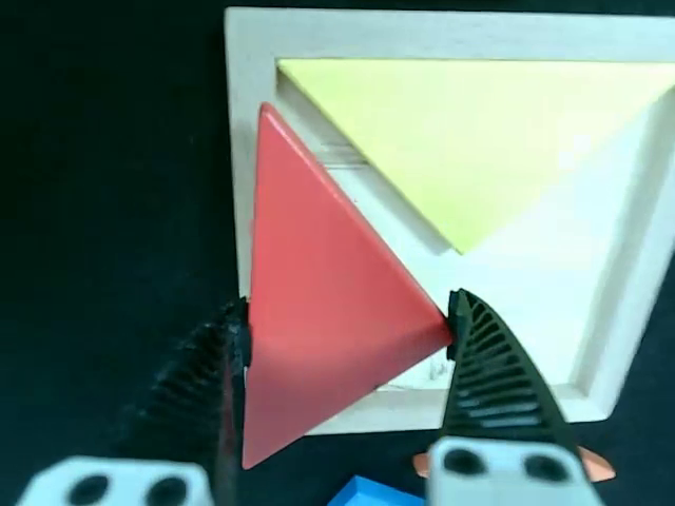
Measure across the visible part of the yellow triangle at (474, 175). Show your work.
True size ≈ 5.0 cm
Endpoints: (474, 246), (476, 60)
Apparent size = √((476 - 474)² + (246 - 60)²) = 186 px
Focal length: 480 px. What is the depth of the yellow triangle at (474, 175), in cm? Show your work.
Distance = focal length · true size / apparent size = 480 · 5.0 / 186 = 12.9 cm
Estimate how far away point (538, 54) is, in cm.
11.6
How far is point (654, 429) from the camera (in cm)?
18.8
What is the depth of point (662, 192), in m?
0.139
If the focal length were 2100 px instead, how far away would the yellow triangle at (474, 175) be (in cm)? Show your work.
Distance = focal length · true size / apparent size = 2100 · 5.0 / 186 = 56.5 cm
